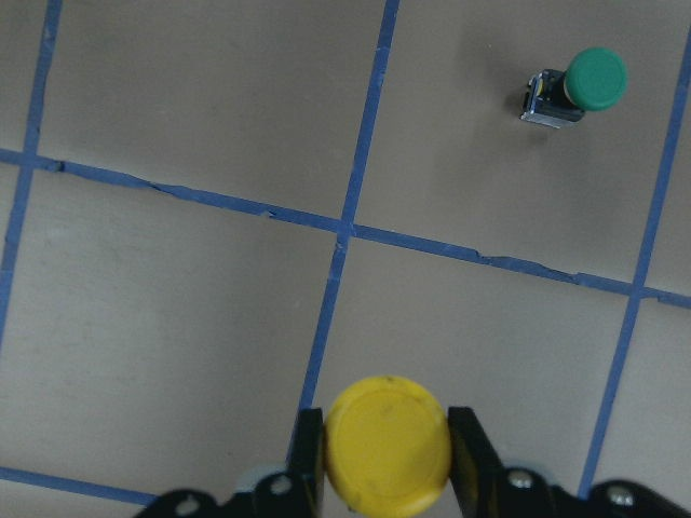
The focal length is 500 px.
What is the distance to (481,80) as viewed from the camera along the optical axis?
380mm

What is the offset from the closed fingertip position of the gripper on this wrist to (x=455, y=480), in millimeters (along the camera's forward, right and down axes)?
(-13, 20, 7)

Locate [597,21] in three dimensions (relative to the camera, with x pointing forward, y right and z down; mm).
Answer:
(381, 191, -182)

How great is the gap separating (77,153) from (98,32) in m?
0.089

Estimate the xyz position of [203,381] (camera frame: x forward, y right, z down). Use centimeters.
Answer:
(38.9, -11.2, 9.5)

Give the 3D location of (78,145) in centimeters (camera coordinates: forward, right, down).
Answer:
(36.9, -19.8, -8.4)

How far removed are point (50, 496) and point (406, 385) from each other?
37.8cm

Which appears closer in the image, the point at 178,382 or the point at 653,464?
the point at 178,382

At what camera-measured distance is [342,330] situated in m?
0.392

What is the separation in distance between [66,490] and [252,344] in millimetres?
186

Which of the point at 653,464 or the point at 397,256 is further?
the point at 653,464

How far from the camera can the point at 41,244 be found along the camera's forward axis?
14.69 inches

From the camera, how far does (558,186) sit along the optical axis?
1.283 feet

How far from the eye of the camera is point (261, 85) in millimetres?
372

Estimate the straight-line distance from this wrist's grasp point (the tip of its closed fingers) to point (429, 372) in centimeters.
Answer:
24.7

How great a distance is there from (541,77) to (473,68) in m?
0.054

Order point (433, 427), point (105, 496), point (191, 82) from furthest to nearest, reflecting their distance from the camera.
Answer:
point (105, 496)
point (191, 82)
point (433, 427)

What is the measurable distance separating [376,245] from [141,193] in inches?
7.08

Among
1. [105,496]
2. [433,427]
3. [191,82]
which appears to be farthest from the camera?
[105,496]

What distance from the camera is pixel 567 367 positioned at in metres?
0.405

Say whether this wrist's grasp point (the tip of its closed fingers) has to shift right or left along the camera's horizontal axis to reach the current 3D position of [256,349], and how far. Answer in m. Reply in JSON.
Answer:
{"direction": "left", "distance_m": 0.083}

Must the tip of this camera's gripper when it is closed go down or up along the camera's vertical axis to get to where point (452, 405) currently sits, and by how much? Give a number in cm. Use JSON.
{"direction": "down", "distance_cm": 5.9}

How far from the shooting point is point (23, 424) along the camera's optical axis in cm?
38.4

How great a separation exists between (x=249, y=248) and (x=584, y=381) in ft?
0.946

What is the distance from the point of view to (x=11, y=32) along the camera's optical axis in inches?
14.13

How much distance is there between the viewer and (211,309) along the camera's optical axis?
1.262 feet

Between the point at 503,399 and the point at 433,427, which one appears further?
the point at 503,399
